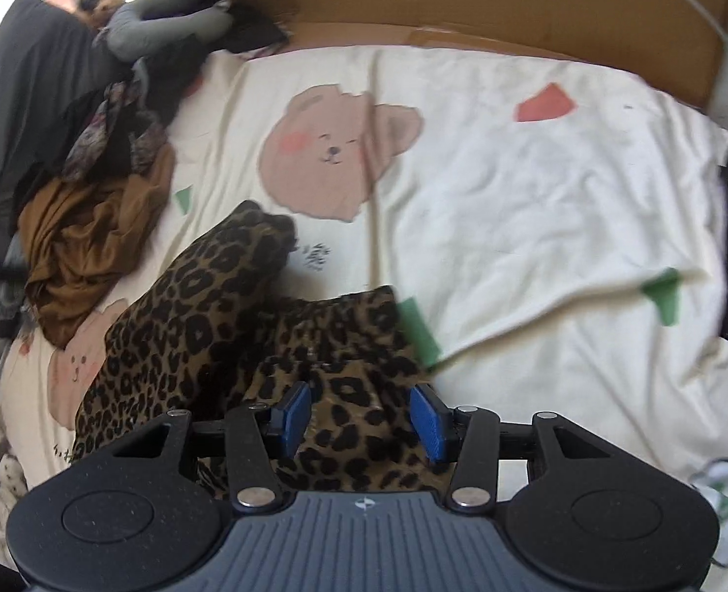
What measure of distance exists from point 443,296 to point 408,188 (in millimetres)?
129

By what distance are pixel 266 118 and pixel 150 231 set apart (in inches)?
9.62

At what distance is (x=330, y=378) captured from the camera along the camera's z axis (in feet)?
0.864

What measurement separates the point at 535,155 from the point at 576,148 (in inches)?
1.94

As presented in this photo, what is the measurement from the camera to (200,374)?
274 mm

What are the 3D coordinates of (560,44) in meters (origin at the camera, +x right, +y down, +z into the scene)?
(0.247, -0.322, 0.332)

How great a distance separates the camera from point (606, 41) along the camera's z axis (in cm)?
28.3

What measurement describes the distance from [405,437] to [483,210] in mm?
213

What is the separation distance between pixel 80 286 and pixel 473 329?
52.0 centimetres

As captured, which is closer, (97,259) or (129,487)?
(129,487)

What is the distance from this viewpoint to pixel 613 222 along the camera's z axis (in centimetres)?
27.1

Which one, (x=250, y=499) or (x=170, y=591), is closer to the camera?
(x=170, y=591)

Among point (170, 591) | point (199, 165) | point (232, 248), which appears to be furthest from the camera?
point (199, 165)

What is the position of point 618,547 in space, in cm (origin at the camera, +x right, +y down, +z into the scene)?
(3.9, 3.8, 3.5)

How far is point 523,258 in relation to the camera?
0.290 metres

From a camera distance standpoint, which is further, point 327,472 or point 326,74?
point 326,74

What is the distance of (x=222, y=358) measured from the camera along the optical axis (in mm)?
284

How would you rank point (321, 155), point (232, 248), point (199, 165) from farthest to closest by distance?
point (199, 165) → point (321, 155) → point (232, 248)

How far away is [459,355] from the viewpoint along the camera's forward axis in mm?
270

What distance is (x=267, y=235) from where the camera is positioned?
12.51 inches

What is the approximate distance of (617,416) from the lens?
20.6 cm

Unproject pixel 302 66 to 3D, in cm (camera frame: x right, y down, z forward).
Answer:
(-10.6, -39.3, 53.3)

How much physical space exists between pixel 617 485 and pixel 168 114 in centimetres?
72.0
